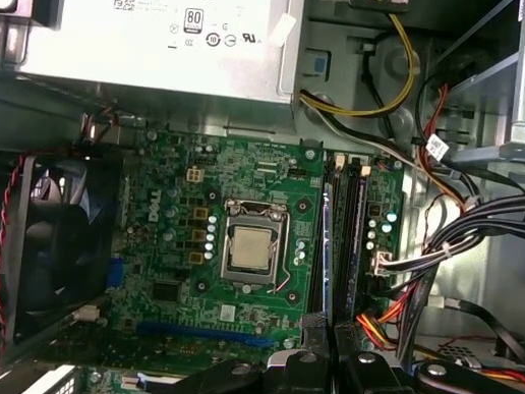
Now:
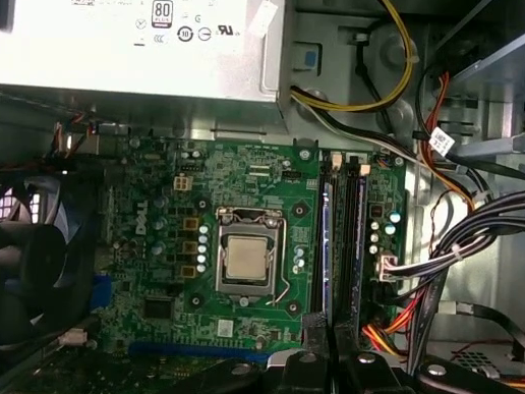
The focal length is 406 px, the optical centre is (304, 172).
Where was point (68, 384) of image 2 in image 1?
[82, 354]
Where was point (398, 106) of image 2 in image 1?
[399, 113]
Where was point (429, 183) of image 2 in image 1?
[425, 187]
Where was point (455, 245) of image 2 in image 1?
[445, 244]
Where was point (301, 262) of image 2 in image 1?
[302, 254]
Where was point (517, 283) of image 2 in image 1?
[503, 285]
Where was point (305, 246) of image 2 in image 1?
[306, 240]
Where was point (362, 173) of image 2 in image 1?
[363, 174]
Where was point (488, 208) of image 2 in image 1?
[478, 210]
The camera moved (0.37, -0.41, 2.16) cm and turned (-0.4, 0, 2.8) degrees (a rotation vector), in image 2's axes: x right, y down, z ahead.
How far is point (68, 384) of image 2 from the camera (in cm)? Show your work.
Match in image 1: (82, 354)
Lens distortion: small
Without the rotation = (82, 354) rotated by (0.4, 0, -2.8) degrees = (92, 361)
Disparity in x = 92 - 68 = 24 px
Pixels from centre = 92 - 304 = -212 px
Depth = (focal length * move right - pixels from centre * move ahead) / disparity = (406 * 0.37 - (-212) * 2.16) / 24 = (150.22 - (-457.92)) / 24 = 608.14 / 24 = 25.3 cm
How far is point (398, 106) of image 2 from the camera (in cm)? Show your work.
Match in image 1: (399, 113)
Lens distortion: small
Without the rotation = (399, 113) rotated by (0.4, 0, -2.8) degrees = (396, 106)
Disparity in x = 396 - 398 = -2 px, too small to triangulate
Depth by eye ~ 31.9 cm
